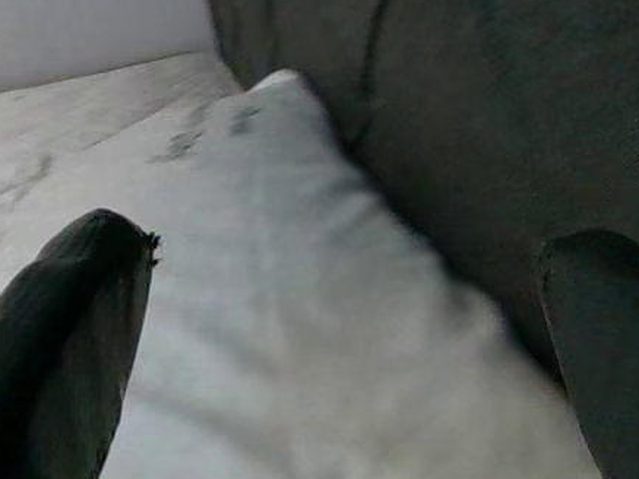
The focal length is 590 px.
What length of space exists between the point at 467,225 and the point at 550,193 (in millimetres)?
83

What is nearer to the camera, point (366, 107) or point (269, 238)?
point (269, 238)

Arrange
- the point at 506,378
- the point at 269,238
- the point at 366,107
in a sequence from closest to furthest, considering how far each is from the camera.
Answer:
the point at 506,378 < the point at 269,238 < the point at 366,107

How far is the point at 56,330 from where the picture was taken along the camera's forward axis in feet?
0.213

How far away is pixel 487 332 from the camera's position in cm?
25.0

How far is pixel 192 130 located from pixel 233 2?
563 mm

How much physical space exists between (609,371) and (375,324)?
0.164 meters

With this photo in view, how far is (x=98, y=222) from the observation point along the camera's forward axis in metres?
0.089

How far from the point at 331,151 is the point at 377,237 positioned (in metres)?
0.122

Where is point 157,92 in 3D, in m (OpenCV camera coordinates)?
(-0.308, -0.278, 1.103)

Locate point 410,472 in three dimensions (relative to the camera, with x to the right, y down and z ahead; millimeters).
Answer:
(28, 72, 187)

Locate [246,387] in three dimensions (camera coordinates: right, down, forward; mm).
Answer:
(-27, 54, 216)

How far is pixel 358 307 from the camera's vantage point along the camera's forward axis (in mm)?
254

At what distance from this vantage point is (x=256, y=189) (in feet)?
1.101

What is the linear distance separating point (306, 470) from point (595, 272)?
129mm

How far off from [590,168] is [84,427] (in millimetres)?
205

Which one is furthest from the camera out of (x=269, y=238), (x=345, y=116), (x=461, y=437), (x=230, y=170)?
(x=345, y=116)

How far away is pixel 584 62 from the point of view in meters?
0.212

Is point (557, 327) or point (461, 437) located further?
point (461, 437)

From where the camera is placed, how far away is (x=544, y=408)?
21.0 cm

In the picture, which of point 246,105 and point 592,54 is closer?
point 592,54

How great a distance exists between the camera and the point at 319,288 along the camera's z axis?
26.2 centimetres

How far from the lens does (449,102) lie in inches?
12.37
